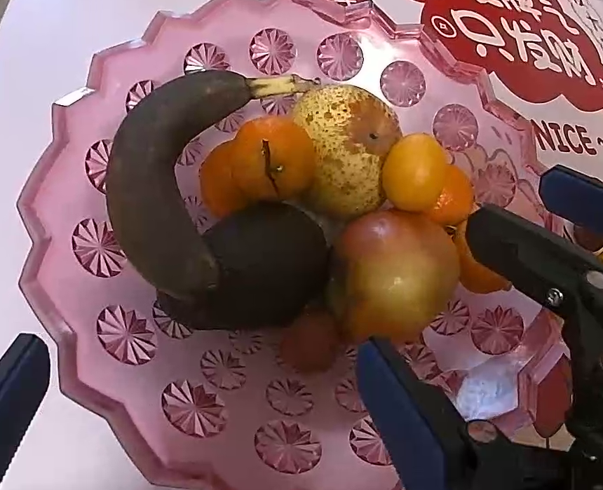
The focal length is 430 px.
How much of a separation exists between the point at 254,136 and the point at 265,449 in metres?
0.13

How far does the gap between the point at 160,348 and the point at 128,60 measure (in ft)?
0.49

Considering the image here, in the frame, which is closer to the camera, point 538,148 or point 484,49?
point 538,148

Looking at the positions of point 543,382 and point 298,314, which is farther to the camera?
point 543,382

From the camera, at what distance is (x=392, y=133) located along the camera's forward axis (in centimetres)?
21.7

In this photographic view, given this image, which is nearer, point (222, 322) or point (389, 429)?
point (389, 429)

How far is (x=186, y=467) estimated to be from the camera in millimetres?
139

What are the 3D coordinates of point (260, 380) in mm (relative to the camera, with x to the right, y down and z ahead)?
(-18, 64, 198)

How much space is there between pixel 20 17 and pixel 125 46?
18.4 centimetres

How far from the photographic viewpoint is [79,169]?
182 mm

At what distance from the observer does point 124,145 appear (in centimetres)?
17.3

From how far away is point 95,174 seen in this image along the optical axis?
18.9 centimetres

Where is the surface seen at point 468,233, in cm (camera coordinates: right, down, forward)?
(5.4, -0.3, 13.0)

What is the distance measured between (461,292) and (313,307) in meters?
0.09

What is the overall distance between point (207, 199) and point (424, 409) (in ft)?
0.53

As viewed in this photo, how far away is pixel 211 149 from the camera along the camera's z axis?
0.24 meters

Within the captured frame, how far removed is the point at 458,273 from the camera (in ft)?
0.66

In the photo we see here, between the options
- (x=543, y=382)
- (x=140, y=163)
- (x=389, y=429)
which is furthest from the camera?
(x=543, y=382)

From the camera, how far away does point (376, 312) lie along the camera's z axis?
18.4 cm

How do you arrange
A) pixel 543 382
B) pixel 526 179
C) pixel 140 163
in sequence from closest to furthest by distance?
pixel 140 163, pixel 526 179, pixel 543 382

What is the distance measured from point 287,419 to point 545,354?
5.09 inches

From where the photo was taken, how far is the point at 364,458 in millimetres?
167

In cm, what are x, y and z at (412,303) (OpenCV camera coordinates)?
(4.9, 2.5, 18.3)
